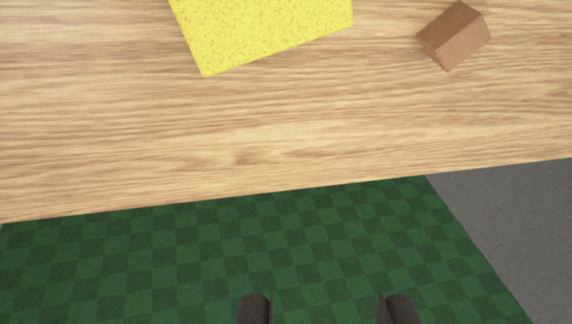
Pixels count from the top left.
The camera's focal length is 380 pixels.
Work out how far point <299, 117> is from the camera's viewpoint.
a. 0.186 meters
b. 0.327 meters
b
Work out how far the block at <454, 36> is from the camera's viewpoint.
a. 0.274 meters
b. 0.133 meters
a
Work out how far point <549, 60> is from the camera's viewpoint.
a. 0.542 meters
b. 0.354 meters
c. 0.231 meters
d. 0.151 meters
b
